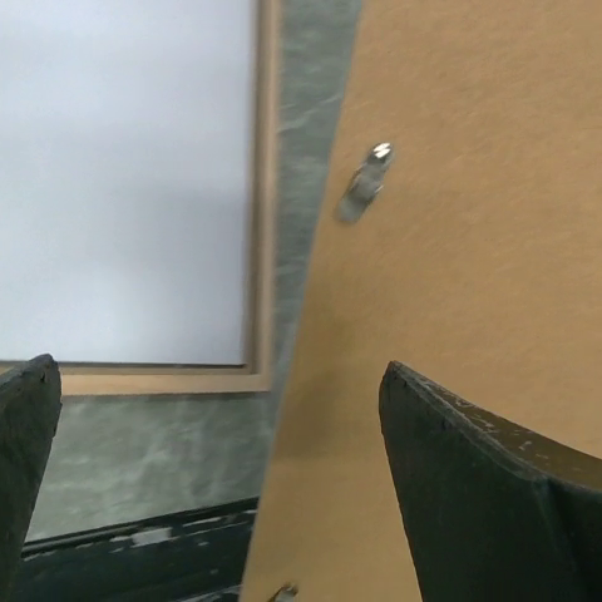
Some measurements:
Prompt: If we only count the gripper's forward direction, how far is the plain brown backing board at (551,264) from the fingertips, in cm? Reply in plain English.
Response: The forward distance from the fingertips along the approach axis to the plain brown backing board at (551,264) is 2.9 centimetres.

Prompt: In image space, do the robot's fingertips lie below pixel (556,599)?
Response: No.

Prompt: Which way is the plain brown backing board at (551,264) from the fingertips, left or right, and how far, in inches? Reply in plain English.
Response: With respect to the gripper tips, the lateral displacement of the plain brown backing board at (551,264) is 3.8 inches to the right.

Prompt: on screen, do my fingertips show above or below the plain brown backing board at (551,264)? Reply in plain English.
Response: The fingertips appear below the plain brown backing board at (551,264) in the 2D image.

